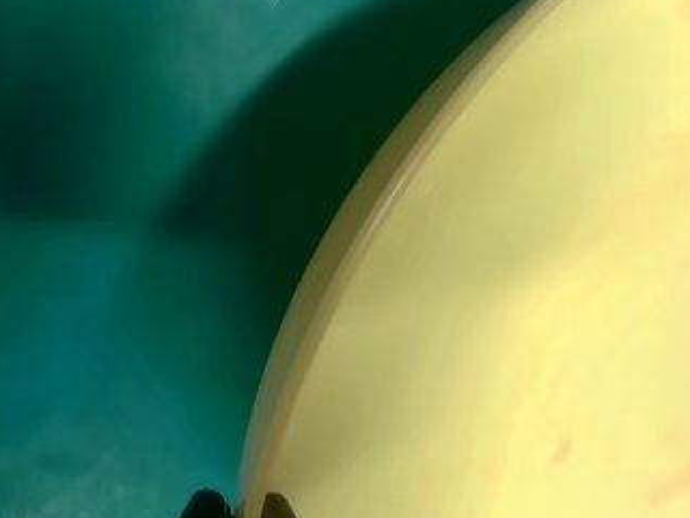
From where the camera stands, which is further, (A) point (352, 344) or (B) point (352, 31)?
(B) point (352, 31)

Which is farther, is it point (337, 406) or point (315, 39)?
point (315, 39)

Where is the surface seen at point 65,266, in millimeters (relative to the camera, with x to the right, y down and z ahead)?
(-52, 1, 125)

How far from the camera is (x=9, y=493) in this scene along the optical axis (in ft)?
0.43

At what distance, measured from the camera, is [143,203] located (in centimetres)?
12.7

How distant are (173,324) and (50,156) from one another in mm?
39

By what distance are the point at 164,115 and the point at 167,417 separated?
0.197 feet

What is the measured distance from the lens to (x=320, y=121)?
0.439 ft

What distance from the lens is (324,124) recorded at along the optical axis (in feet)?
0.44

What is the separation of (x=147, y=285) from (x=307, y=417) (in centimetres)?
5.7

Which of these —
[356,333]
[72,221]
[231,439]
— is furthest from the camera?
[231,439]

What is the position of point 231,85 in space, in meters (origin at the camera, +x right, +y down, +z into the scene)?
(-0.021, -0.032, 0.127)

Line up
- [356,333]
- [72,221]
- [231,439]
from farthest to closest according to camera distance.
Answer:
[231,439]
[72,221]
[356,333]

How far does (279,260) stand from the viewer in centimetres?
13.8

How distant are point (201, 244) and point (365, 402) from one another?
0.185 feet

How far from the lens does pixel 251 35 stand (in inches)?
4.96

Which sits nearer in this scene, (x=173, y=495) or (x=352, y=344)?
(x=352, y=344)

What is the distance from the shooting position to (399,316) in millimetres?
87

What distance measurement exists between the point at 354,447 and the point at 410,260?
0.03m

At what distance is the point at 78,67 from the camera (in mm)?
118

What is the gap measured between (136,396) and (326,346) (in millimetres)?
66

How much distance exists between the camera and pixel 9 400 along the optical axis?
0.416 ft

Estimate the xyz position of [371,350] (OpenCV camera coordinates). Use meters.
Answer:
(0.003, 0.011, 0.087)
